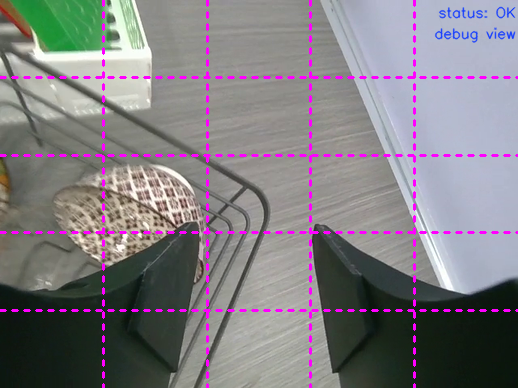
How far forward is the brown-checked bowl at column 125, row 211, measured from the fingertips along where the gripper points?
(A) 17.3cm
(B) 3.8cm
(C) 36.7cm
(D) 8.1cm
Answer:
D
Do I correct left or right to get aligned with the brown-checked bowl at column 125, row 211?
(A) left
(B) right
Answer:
A
